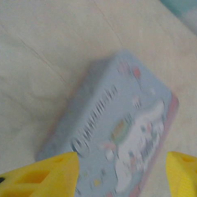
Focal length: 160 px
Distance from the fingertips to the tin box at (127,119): 9.7 centimeters.
